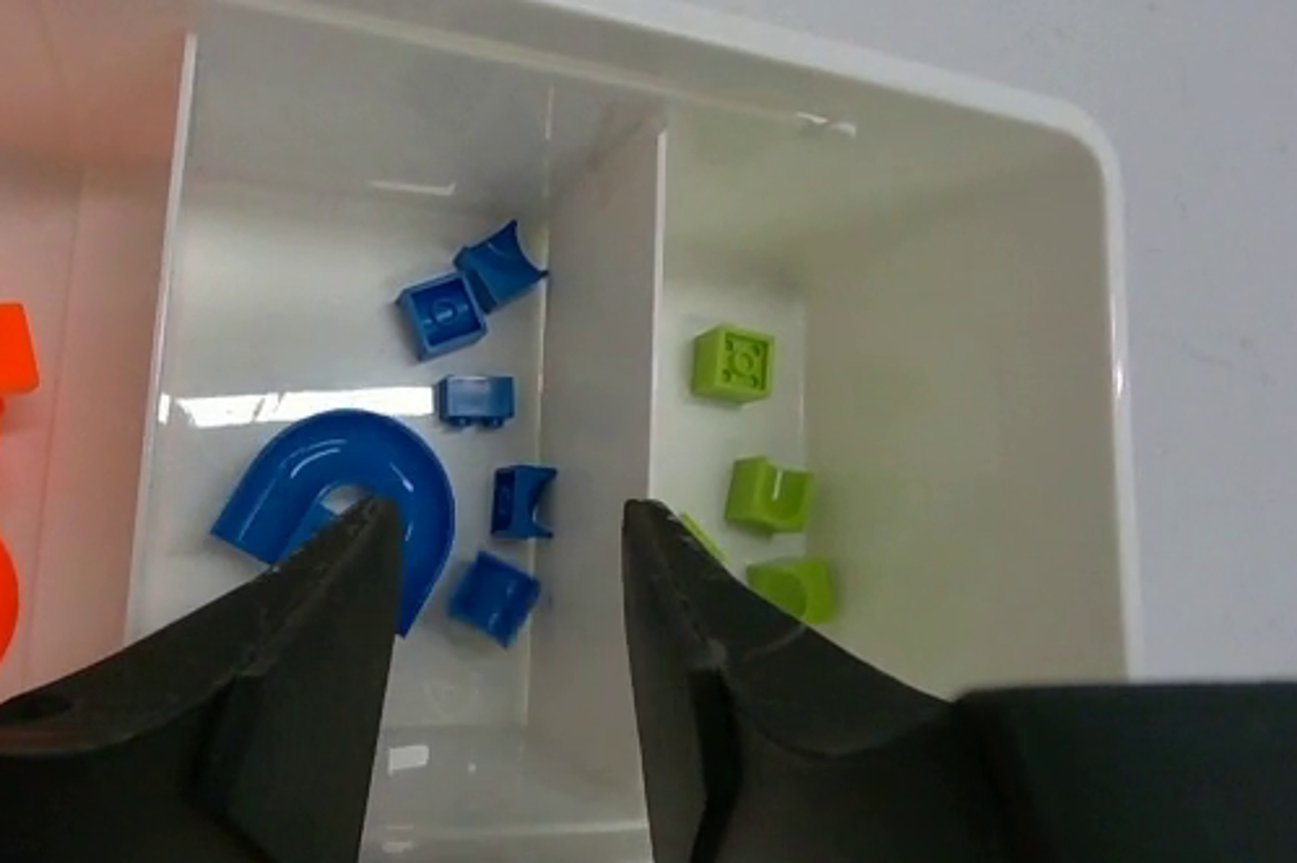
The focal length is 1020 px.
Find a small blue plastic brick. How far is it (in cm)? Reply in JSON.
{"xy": [497, 596], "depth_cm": 23.0}
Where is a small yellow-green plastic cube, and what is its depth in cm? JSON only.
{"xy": [729, 354], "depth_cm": 25.8}
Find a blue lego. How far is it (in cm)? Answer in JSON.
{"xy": [521, 484], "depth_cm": 22.9}
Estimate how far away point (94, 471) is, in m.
0.21
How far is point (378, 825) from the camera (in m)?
0.17
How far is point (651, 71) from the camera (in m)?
0.18
